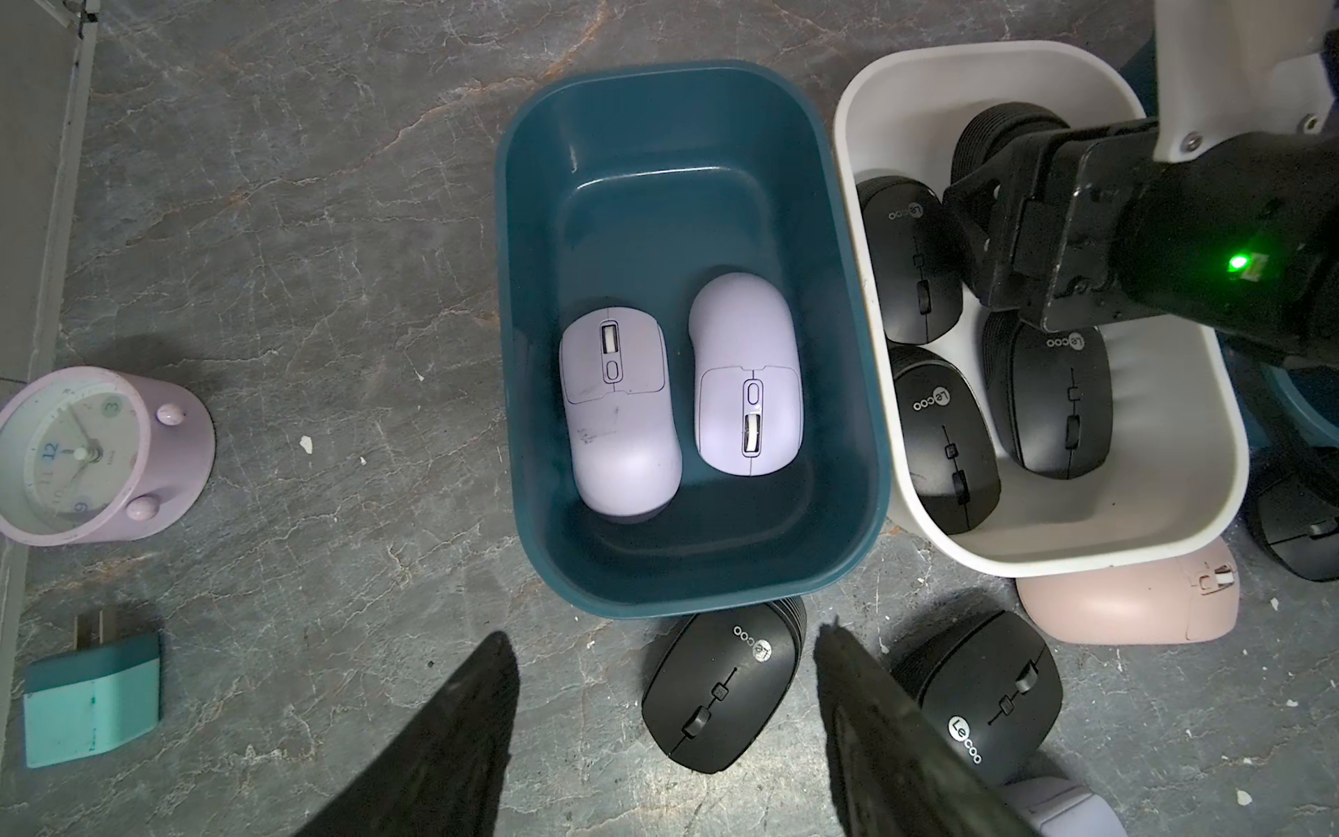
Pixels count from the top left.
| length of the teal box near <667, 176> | 0.25 meters |
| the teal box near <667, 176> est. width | 0.17 meters |
